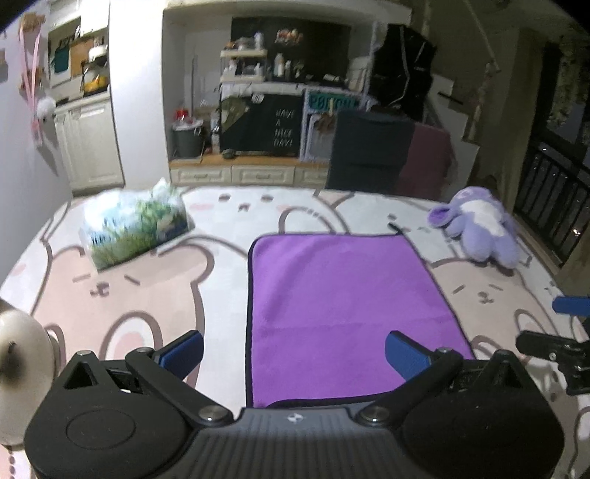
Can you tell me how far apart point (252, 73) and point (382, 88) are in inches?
36.99

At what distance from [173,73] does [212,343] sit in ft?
7.25

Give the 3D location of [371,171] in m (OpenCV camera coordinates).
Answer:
(0.370, -0.464, 1.218)

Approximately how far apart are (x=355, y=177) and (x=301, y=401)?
3.830 feet

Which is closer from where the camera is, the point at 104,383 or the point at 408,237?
the point at 104,383

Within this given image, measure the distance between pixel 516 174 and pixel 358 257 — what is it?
2.94 m

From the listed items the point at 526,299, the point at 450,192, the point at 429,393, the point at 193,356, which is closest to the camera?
the point at 429,393

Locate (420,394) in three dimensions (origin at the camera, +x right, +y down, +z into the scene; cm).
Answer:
(3.6, 3.6, 6.7)

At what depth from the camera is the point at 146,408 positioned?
0.06 m

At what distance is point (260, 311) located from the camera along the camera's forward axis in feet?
1.10

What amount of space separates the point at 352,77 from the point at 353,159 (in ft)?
4.00

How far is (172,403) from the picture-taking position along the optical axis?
0.06 meters

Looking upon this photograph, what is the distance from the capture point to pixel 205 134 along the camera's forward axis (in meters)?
1.97

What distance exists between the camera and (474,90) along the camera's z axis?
5.087 ft

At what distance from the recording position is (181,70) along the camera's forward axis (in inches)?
66.89

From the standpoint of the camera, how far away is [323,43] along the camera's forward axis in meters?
1.68

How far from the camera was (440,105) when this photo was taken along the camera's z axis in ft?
5.48

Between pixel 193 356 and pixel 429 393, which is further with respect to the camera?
pixel 193 356

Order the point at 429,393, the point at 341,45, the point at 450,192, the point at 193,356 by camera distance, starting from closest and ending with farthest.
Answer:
the point at 429,393, the point at 193,356, the point at 341,45, the point at 450,192

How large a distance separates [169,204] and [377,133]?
1.02 metres

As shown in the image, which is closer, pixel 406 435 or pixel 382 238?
pixel 406 435

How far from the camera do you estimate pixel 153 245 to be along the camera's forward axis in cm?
41.2

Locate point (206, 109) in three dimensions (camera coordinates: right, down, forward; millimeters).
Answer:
(-753, -1378, 2014)
